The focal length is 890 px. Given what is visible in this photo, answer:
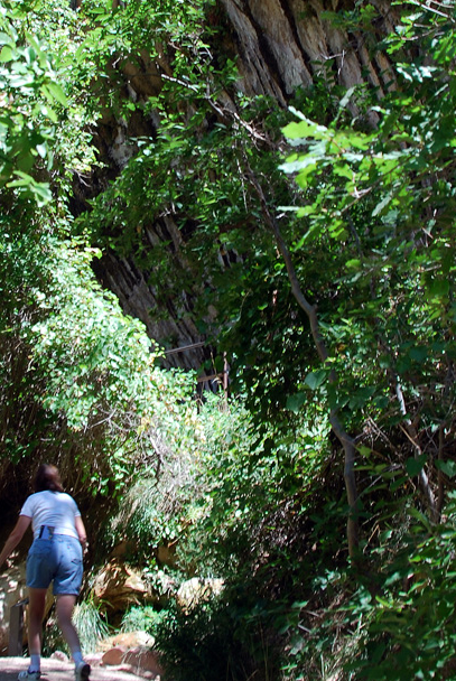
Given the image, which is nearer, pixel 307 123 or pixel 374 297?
pixel 307 123

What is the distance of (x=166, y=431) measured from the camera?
8.47m

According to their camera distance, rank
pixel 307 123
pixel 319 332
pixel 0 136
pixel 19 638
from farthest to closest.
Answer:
pixel 19 638, pixel 319 332, pixel 0 136, pixel 307 123

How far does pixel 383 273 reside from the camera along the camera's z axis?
10.1 feet

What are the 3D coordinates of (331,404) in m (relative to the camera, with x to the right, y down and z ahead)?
(0.38, 0.23, 3.38)

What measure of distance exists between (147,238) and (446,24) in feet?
34.0

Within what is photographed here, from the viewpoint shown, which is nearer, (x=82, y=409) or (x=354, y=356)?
(x=354, y=356)

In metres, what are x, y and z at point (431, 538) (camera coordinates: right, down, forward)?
(0.61, 0.58, 2.79)

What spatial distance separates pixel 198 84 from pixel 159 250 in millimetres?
1079

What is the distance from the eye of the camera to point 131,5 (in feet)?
18.5

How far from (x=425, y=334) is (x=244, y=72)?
907 centimetres

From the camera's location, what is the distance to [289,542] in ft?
18.0

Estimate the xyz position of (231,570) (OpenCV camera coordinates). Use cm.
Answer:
(2, 143, 590)

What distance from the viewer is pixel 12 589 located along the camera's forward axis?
28.2 ft

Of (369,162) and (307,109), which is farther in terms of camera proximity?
(307,109)

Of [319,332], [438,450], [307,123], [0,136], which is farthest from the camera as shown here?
[319,332]

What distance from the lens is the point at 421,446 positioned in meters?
4.24

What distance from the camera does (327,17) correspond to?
15.0 ft

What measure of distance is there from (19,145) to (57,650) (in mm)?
6025

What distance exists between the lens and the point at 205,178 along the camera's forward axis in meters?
5.05

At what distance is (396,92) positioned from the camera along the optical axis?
11.4ft

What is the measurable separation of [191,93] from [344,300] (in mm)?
1558

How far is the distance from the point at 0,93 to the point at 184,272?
2349 millimetres
